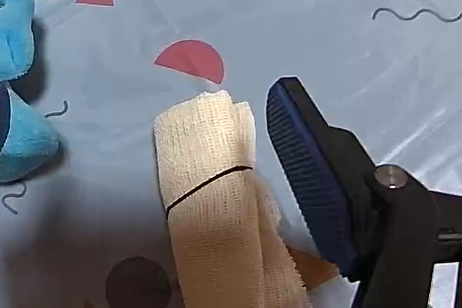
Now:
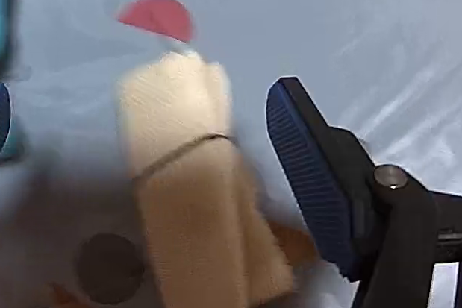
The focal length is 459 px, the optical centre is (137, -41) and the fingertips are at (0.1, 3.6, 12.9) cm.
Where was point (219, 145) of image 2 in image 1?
[245, 176]
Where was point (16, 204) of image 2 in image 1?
[50, 227]
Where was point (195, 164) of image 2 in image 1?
[221, 193]
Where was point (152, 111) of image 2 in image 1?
[183, 145]
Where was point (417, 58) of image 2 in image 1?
[431, 97]
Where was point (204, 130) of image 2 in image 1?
[231, 163]
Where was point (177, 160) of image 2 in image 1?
[205, 189]
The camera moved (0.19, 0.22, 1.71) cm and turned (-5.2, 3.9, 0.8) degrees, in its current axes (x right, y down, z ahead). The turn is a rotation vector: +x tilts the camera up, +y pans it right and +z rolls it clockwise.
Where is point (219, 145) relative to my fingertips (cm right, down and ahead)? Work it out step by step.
Same point in image 1: (245, 176)
Lens distortion: too large to triangulate
Depth ≈ 14.4 cm
Right of the camera ≈ 2.8 cm
Down from the camera ≈ 6.3 cm
From the fingertips = (right, down, depth) - fingertips = (2.8, 6.3, 14.4) - (0.1, 3.6, 12.9) = (2.7, 2.7, 1.5) cm
Between the fingers? no
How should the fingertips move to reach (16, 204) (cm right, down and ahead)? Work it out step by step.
Same point in image 1: (50, 227)
Lens distortion: too large to triangulate
Depth ≈ 18.3 cm
Right of the camera ≈ -5.5 cm
Down from the camera ≈ 11.2 cm
From the fingertips = (right, down, depth) - fingertips = (-5.5, 11.2, 18.3) - (0.1, 3.6, 12.9) = (-5.6, 7.6, 5.4) cm
Between the fingers? no
